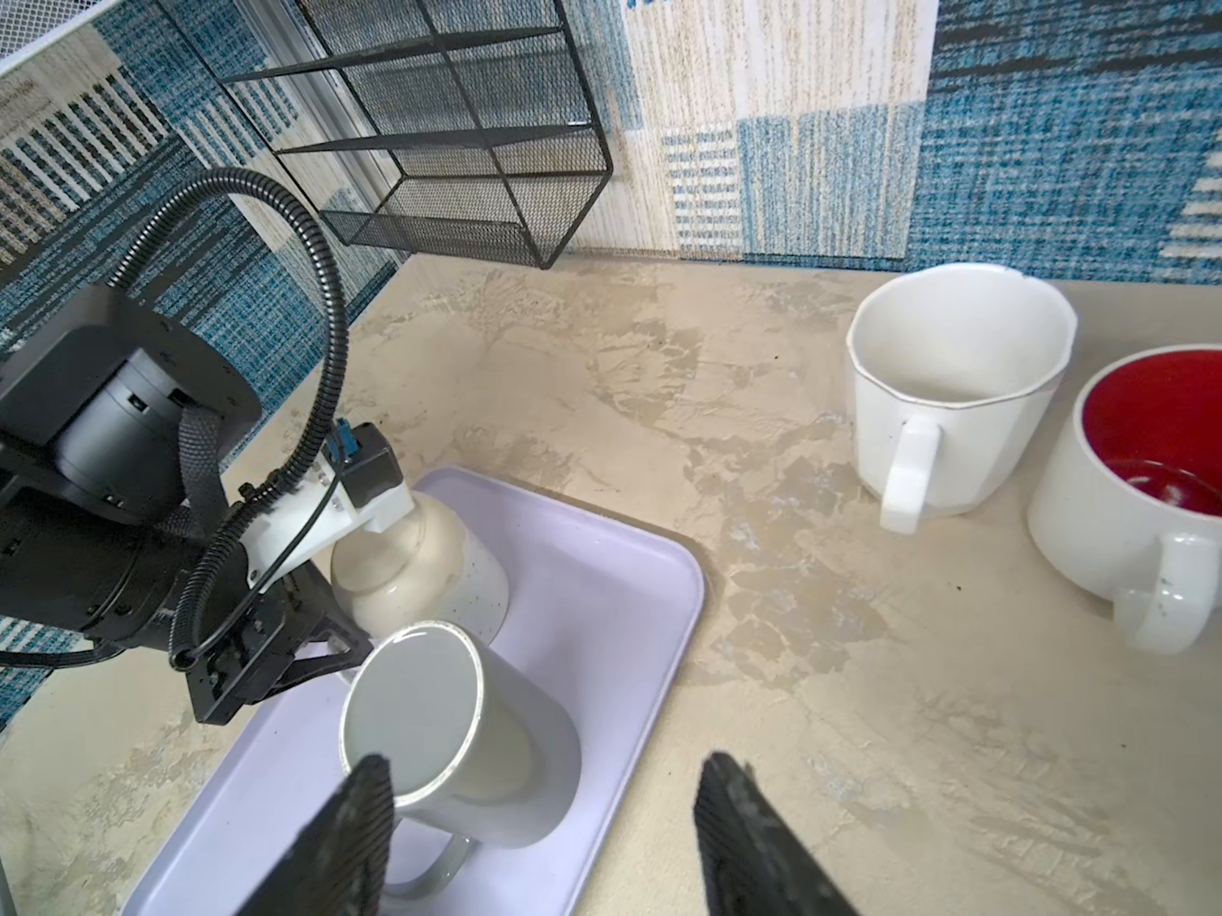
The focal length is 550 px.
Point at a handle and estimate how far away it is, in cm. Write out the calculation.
Location: (1162, 616)
Edges: (1149, 651), (1184, 534)
Size in the image = sqrt((1184 - 1149)^2 + (651 - 534)^2) = 122 px
Physical size ≈ 4.5 cm
Distance = focal length * physical size / size in the image = 550 * 4.5 / 122 = 20.3 cm
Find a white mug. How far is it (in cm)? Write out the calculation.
Location: (962, 332)
Edges: (955, 264), (976, 505)
Size in the image = sqrt((976 - 955)^2 + (505 - 264)^2) = 242 px
Physical size ≈ 11.2 cm
Distance = focal length * physical size / size in the image = 550 * 11.2 / 242 = 25.5 cm
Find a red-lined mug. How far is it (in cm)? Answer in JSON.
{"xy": [1167, 410], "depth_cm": 25.3}
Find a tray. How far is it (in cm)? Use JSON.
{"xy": [605, 582], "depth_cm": 36.7}
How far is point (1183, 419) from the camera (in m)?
0.25
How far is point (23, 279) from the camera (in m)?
0.53
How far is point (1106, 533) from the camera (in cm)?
23.2
